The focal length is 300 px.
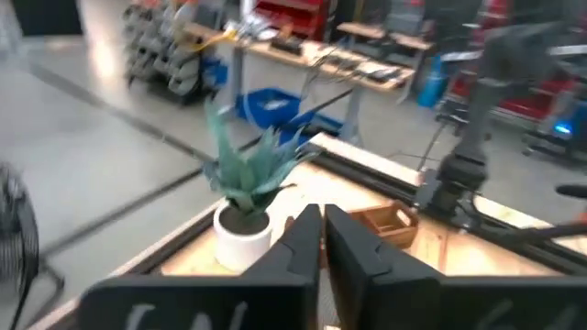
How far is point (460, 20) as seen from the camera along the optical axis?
3858 mm

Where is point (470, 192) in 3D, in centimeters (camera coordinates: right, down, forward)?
(37.5, 5.5, 63.6)

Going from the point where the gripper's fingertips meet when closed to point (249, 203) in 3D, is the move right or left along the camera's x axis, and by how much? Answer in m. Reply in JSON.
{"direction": "left", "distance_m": 0.073}

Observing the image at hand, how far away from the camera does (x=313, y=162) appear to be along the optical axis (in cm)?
79.3

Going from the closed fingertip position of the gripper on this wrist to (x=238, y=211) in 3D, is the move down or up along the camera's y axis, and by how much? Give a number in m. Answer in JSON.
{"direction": "down", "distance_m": 0.047}

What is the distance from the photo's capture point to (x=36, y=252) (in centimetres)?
104.7

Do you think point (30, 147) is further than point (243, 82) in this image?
No

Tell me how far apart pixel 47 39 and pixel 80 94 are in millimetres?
1603

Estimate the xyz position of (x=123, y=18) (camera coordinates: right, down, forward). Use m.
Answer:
(-1.727, -1.490, 2.939)

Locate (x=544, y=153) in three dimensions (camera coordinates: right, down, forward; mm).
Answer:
(2819, -160, 3333)

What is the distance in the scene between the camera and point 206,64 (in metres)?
3.345

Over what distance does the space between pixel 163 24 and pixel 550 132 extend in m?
4.175

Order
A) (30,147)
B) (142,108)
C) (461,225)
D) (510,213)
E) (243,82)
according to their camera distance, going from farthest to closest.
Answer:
1. (243,82)
2. (142,108)
3. (30,147)
4. (510,213)
5. (461,225)

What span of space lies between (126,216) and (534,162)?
3.762m

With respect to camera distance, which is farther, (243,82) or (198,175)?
(243,82)

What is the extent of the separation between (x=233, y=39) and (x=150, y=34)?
3.509ft

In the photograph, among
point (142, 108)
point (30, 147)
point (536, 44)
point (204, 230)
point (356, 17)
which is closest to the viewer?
point (536, 44)

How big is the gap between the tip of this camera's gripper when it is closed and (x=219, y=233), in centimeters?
37.2

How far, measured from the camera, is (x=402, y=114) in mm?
3845

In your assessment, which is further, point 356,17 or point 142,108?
point 356,17

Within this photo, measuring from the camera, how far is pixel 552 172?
2962 millimetres

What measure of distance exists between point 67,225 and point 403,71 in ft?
7.646

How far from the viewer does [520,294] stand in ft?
0.112

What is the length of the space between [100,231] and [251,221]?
4.617 feet

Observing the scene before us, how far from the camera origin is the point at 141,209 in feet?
5.514

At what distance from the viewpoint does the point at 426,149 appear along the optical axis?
3028 mm

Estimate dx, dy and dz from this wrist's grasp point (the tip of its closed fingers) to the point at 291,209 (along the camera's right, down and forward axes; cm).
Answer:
(-2.0, 6.8, 51.4)
